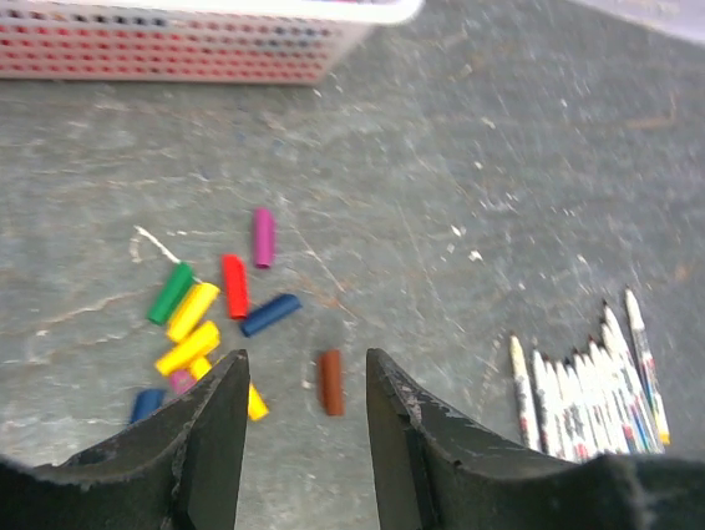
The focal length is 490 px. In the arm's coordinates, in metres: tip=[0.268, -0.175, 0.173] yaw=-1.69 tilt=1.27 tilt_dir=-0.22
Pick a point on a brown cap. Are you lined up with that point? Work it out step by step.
Brown cap: pixel (331, 382)
Spot straight below the gripper: (226, 424)
Offset right in the picture ~ 0.064 m
Offset up in the picture ~ 0.028 m
Picture right, in the arm's axes = (cos(yaw), sin(yaw)) = (cos(-1.69), sin(-1.69)) = (-0.119, -0.993)
Picture up, in the arm's axes = (-sin(yaw), cos(yaw)) = (0.993, -0.119)
Move = offset right * picture right + offset up * picture up = 0.064 * (-0.119, -0.993) + 0.028 * (0.993, -0.119) = (0.020, -0.067) m
New position = tip + move = (0.268, -0.175) + (0.020, -0.067) = (0.288, -0.242) m
Length of the move = sqrt(0.020**2 + (-0.067)**2) = 0.070 m
Lined up (within 0.02 m)? 0.070 >= 0.02, so no
